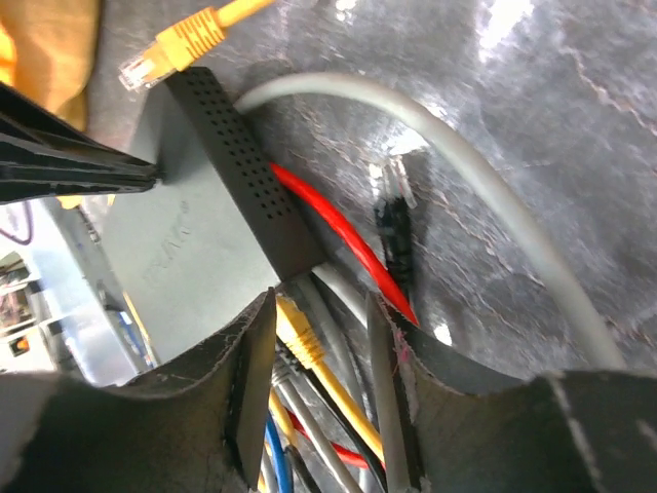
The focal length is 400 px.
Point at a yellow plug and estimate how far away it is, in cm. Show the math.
Position in the image: (192, 36)
Edge pixels: (182, 21), (206, 52)
Apparent span = √((206 - 182)² + (52 - 21)²) = 39 px
True span ≈ 1.3 cm
Distance from the camera = focal length × true span / apparent span = 400 × 1.3 / 39 = 13.3 cm
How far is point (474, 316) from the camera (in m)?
0.135
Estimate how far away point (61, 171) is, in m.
0.153
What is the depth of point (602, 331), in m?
0.099
